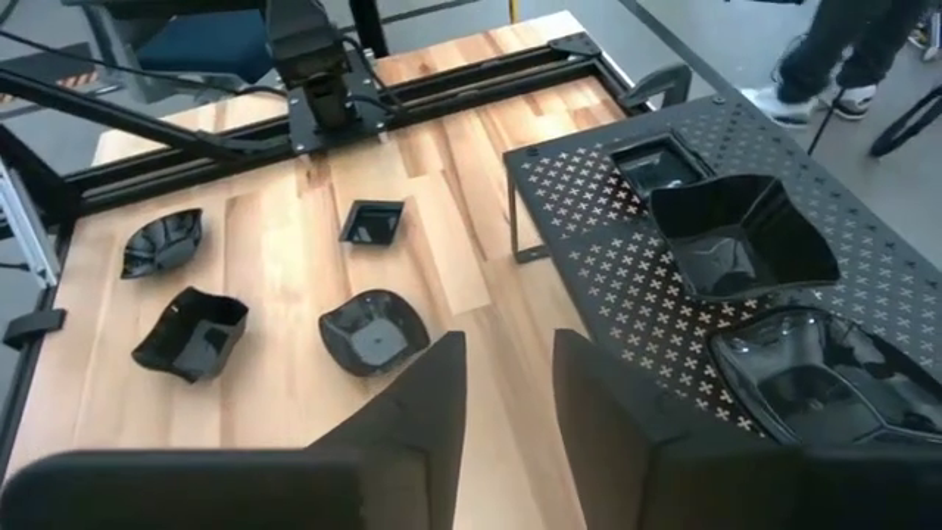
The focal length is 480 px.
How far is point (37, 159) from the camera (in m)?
0.56
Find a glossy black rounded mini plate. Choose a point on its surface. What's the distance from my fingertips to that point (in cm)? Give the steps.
Where the fingertips would meet: pixel (513, 349), depth ≈ 10.9 cm
Glossy black rounded mini plate: pixel (162, 245), depth ≈ 53.7 cm
Ahead = object depth - fingertip depth = 53.7 - 10.9 = 42.8 cm
Right of the fingertips ≈ -35.5 cm
Down from the fingertips ≈ -4.4 cm
Distance = √(ahead² + right² + down²) = √(42.8² + (-35.5)² + (-4.4)²) = 55.8 cm
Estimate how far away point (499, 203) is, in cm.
54.9
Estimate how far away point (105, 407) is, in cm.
45.1
